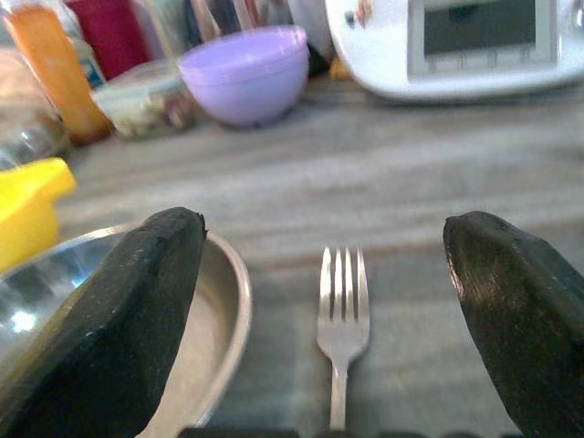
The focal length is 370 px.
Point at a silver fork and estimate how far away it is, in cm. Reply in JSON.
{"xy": [343, 310], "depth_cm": 17.3}
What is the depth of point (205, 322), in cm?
17.6
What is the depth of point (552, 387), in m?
0.062
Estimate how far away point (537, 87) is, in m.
0.319
